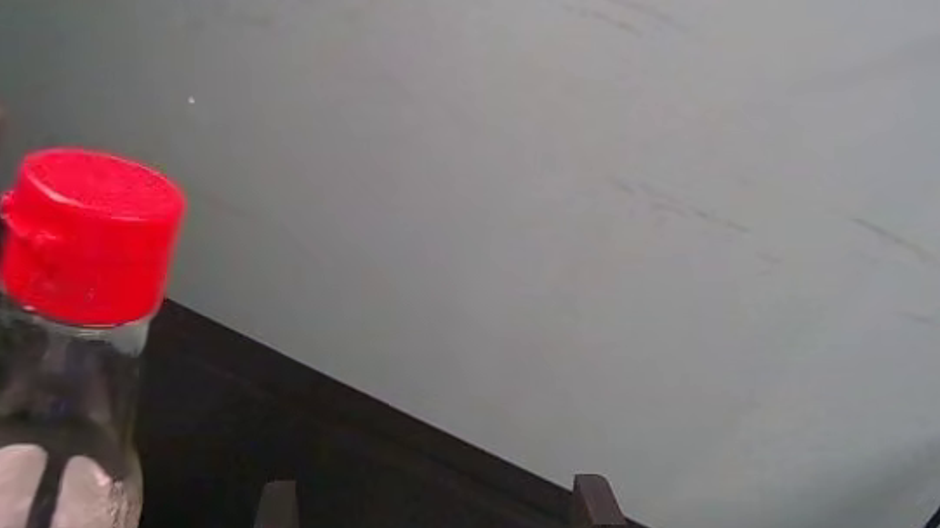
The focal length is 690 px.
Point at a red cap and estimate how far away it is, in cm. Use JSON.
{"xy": [89, 216], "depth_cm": 11.4}
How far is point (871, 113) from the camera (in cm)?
58.8
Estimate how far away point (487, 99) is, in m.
0.651
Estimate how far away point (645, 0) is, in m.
0.598
